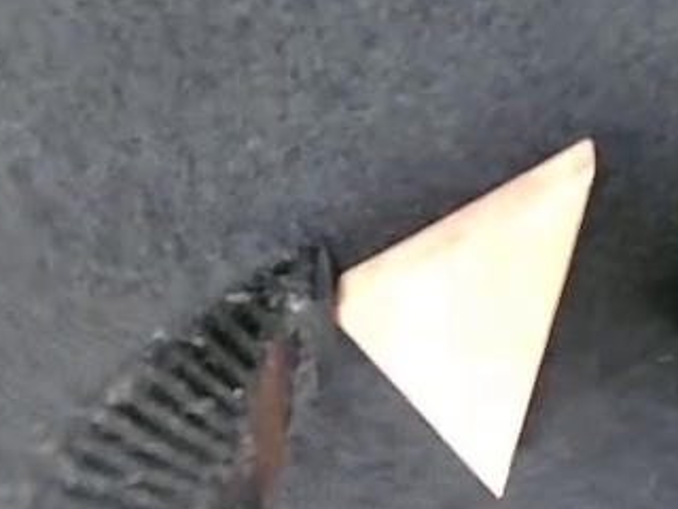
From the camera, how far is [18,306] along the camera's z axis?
12.1 cm

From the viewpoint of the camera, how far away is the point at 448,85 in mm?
104

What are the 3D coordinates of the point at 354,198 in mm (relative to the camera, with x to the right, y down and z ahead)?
(2, -6, 111)

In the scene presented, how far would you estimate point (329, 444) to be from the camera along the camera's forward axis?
0.427ft

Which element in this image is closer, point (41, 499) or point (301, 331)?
point (41, 499)

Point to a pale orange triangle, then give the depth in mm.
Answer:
(475,300), 118 mm

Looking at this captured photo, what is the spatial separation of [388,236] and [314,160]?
13 millimetres

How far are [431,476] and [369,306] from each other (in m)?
0.028

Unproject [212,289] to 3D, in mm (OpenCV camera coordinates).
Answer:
(-15, 4, 119)

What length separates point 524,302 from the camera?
0.118 meters

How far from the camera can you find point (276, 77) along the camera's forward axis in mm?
104

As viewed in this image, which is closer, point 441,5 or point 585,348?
point 441,5

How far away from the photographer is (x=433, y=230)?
11.3 centimetres

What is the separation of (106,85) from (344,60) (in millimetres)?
26

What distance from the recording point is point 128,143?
109 millimetres

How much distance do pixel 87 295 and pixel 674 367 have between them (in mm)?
73

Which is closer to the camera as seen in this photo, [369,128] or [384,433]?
[369,128]

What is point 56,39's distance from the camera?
0.336ft
